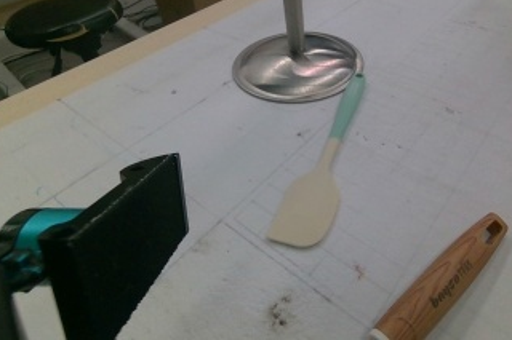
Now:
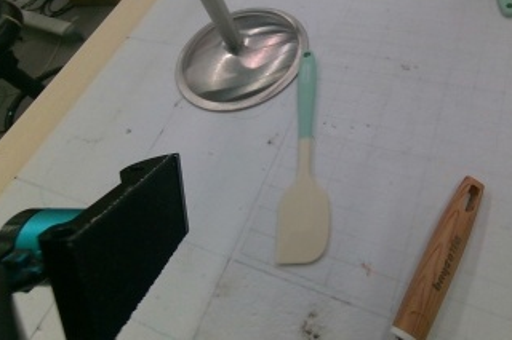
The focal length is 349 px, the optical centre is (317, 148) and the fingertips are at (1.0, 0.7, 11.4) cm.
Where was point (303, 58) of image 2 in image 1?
[354, 78]
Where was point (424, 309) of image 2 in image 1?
[414, 319]
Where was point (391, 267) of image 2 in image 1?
[386, 278]
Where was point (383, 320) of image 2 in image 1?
[362, 328]
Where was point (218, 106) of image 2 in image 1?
[263, 94]
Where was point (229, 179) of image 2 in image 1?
[249, 153]
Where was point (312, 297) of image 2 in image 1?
[292, 282]
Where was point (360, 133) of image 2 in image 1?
[390, 151]
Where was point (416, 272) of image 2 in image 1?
[414, 284]
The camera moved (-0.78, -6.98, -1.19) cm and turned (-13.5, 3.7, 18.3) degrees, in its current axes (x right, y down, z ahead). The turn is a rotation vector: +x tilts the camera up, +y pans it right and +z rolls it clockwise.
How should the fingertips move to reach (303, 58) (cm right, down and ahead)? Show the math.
In image 1: (354, 78)
Lens distortion: small
Without the rotation = (354, 78) rotated by (13.5, -3.7, -18.3) degrees = (294, -17)
Parallax in y = -17 - 58 = -75 px
Pixels from centre = -17 - 148 = -165 px
Depth = (focal length * move down - pixels from centre * move ahead) / parallax = (349 * (-6.98) - (-165) * (-1.19)) / (-75) = (-2436.02 - 196.35) / (-75) = -2632.37 / (-75) = 35.1 cm
Right of the camera = (x - centre x) * depth / focal length = (303 - 317) * 35.1 / 349 = -1.4 cm
Down from the camera = (y - centre y) * depth / focal length = (58 - 148) * 35.1 / 349 = -9.1 cm
Offset = (right, down, depth) - fingertips = (-1.4, -9.1, 35.1) - (1.0, 0.7, 11.4) = (-2.4, -9.8, 23.7) cm
Is that point where the fingertips would close? no
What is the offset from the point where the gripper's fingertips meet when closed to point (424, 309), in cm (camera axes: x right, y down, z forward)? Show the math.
In image 1: (414, 319)
Lens distortion: small
Without the rotation = (414, 319) rotated by (13.5, -3.7, -18.3) degrees = (416, 194)
Parallax in y = 194 - 309 = -115 px
Pixels from centre = 194 - 148 = 46 px
Depth = (focal length * move down - pixels from centre * move ahead) / parallax = (349 * (-6.98) - 46 * (-1.19)) / (-115) = (-2436.02 - (-54.74)) / (-115) = -2381.28 / (-115) = 20.7 cm
Right of the camera = (x - centre x) * depth / focal length = (424 - 317) * 20.7 / 349 = 6.3 cm
Down from the camera = (y - centre y) * depth / focal length = (309 - 148) * 20.7 / 349 = 9.5 cm
Offset = (right, down, depth) - fingertips = (6.3, 9.5, 20.7) - (1.0, 0.7, 11.4) = (5.3, 8.8, 9.3) cm
Is that point where the fingertips would close? no
